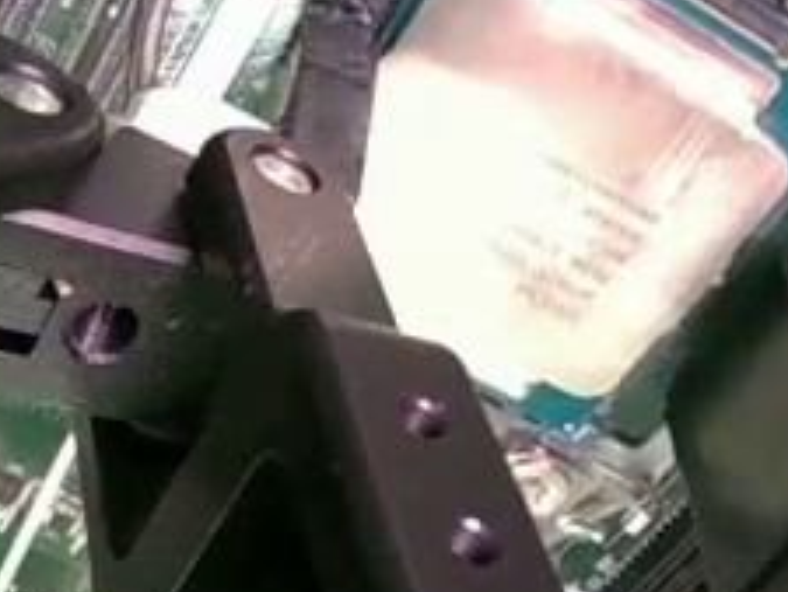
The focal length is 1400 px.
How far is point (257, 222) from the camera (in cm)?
10.3
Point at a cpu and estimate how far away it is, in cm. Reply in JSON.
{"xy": [558, 169], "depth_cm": 14.4}
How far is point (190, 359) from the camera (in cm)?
10.8
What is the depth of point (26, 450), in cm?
18.2
